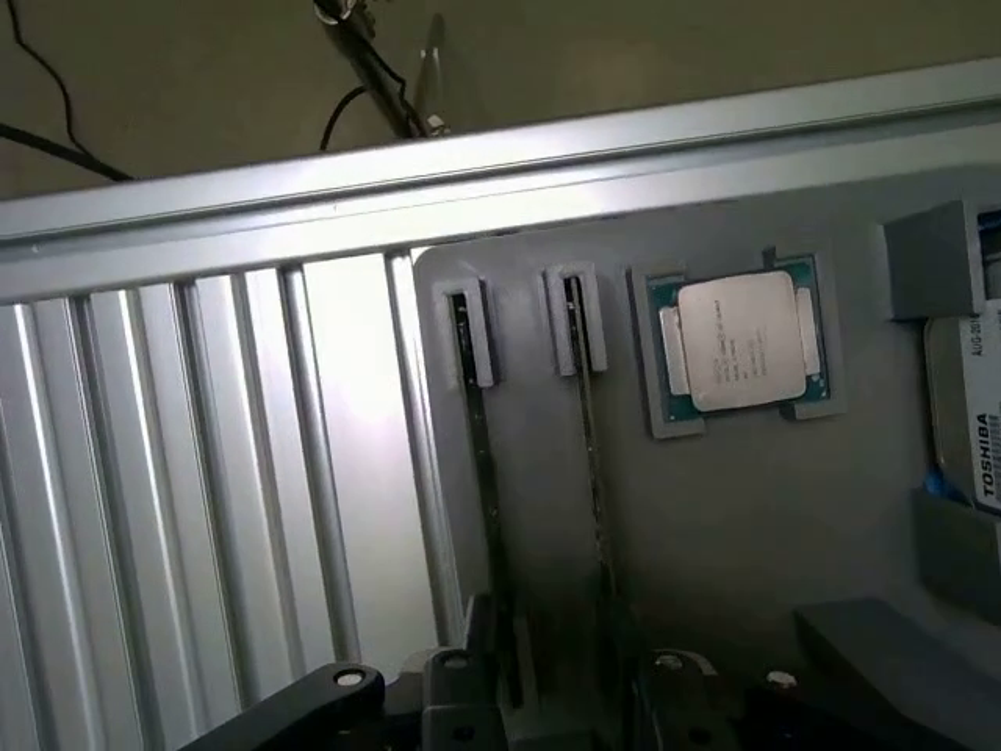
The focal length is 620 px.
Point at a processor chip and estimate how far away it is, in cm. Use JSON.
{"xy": [742, 337], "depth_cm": 19.8}
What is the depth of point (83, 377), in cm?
22.5
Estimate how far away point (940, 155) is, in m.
0.21
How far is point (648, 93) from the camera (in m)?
1.03
